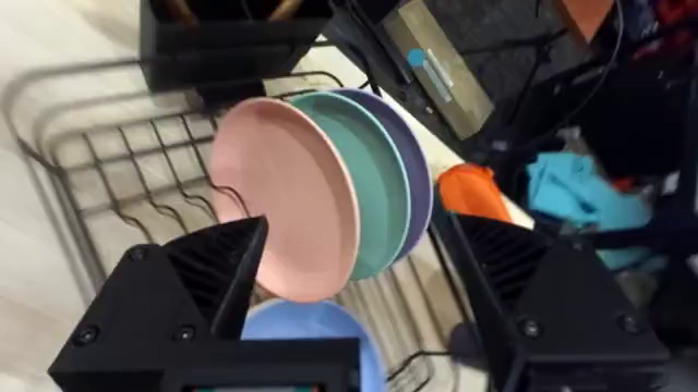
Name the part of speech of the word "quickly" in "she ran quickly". In that sentence, "quickly" is an adverb.
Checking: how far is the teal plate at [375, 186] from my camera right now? Around 0.35 meters.
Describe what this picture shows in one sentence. A black two-fingered gripper is over a wire dish rack holding pink, green, purple and blue plates on a light surface, with a cluttered dark area beyond.
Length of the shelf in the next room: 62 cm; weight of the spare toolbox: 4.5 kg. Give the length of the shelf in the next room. The shelf in the next room is 62 cm long.
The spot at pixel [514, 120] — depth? Around 2.20 meters.
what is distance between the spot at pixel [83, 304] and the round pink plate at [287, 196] Around 0.19 meters.
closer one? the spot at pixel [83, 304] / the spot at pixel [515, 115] The spot at pixel [83, 304].
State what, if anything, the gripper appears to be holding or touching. Nothing clearly held; its jaws are open.
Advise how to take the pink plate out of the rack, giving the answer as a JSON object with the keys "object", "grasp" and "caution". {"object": "pink plate", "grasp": "pinch the exposed rim with one finger on each face", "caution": "lift it clear of the wires before moving sideways, and avoid knocking the neighbouring plates"}
